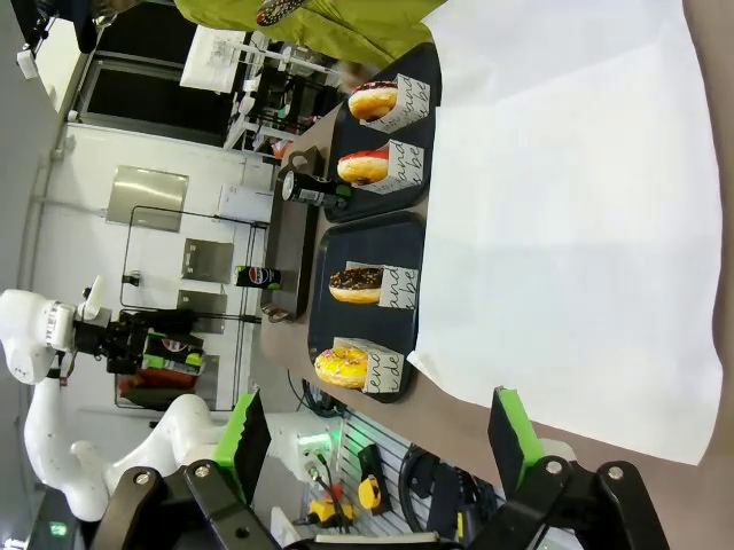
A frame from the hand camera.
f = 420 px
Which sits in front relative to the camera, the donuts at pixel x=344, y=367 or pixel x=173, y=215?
the donuts at pixel x=344, y=367
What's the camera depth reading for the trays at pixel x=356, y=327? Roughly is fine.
2 feet
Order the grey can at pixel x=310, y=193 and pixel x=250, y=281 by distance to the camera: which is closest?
the grey can at pixel x=310, y=193
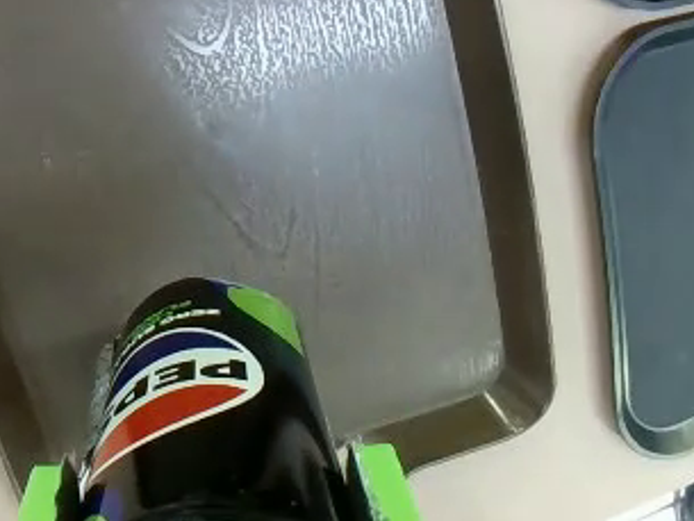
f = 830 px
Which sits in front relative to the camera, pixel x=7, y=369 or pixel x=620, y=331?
pixel x=7, y=369
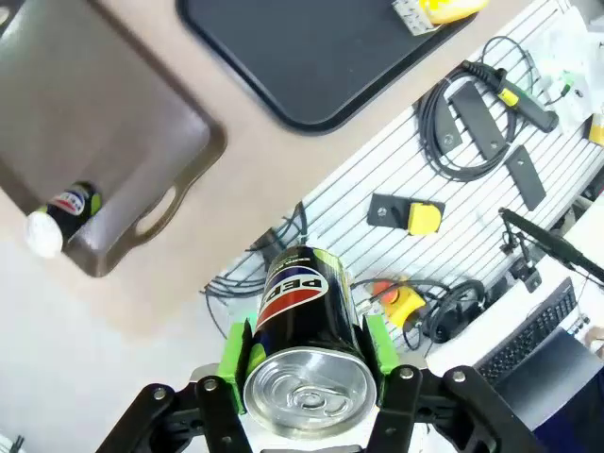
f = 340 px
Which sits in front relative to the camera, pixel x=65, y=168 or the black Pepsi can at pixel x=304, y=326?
the black Pepsi can at pixel x=304, y=326
